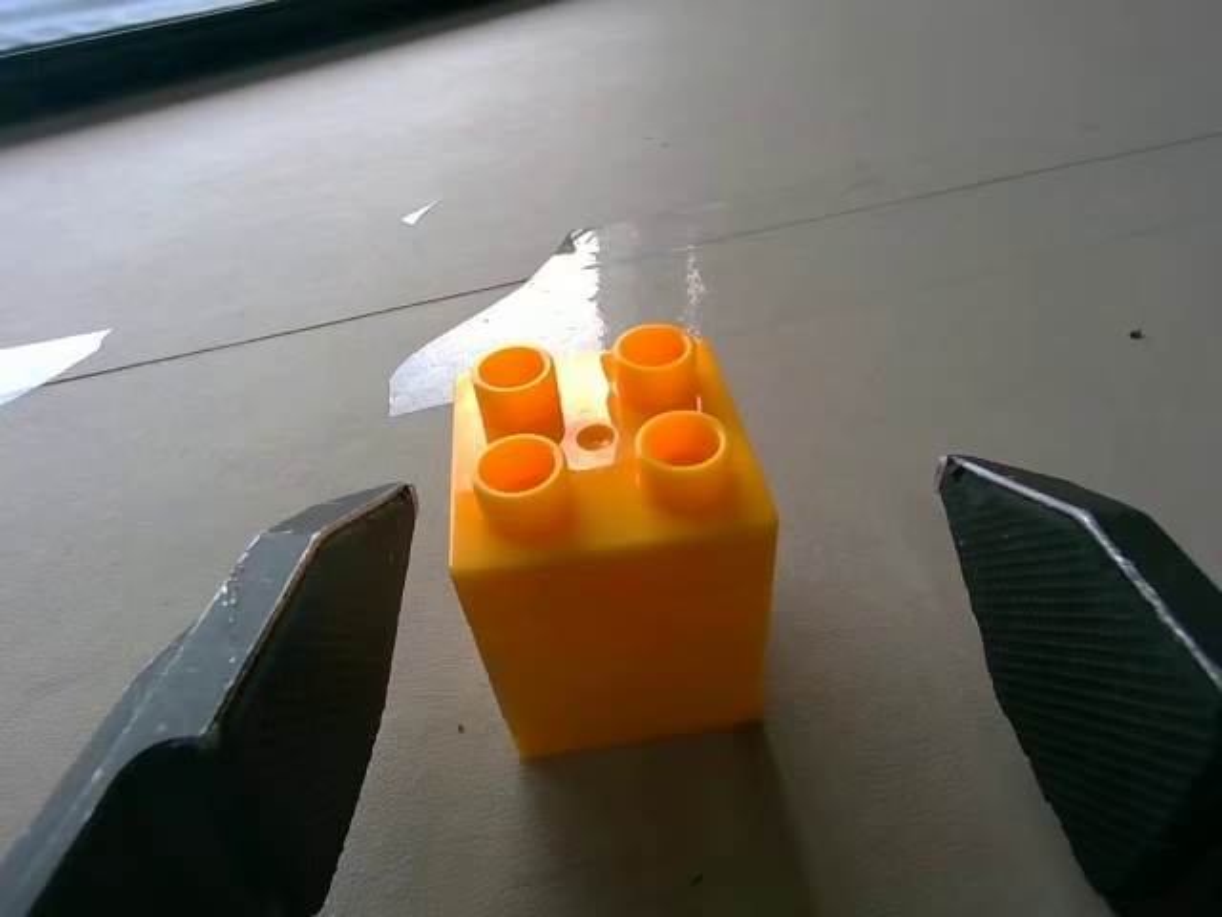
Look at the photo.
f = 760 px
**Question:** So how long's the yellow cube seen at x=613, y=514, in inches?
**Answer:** 2.0 in.

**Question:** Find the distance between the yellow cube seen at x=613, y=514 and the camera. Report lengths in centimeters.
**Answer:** 7.7 cm.

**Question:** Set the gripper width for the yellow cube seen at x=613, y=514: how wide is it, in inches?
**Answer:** 1.3 in.

